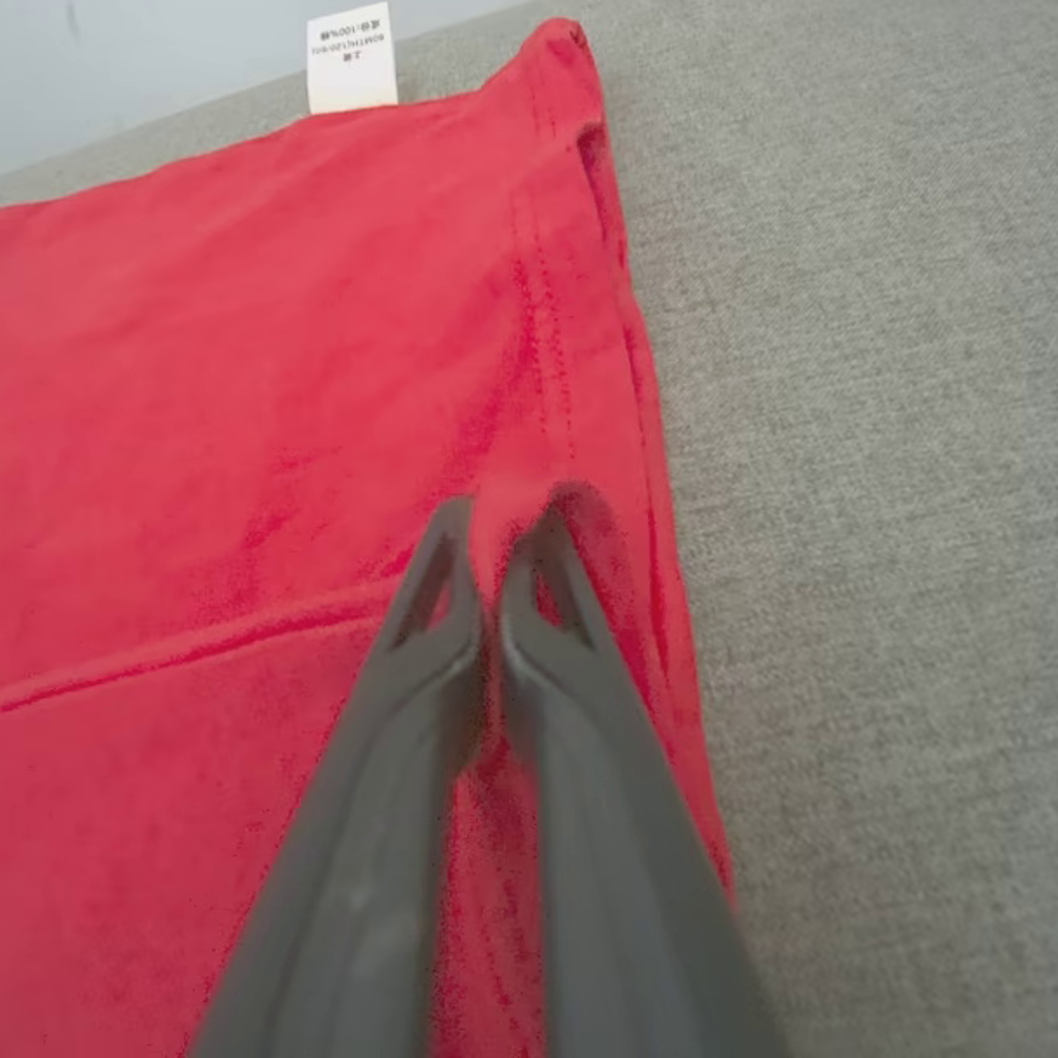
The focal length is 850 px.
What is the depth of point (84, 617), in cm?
15.1
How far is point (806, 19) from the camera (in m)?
0.226
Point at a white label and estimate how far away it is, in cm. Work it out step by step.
Position in the image: (350, 39)
Edge pixels: (308, 63), (392, 53)
Size in pixels = √((392 − 308)² + (63 − 53)²) = 85 px
Real size ≈ 2.5 cm
Distance = focal length × real size ÷ size in pixels = 850 × 2.5 ÷ 85 = 25.0 cm
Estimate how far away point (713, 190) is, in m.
0.186
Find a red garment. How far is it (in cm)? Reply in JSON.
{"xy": [63, 438], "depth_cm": 18.2}
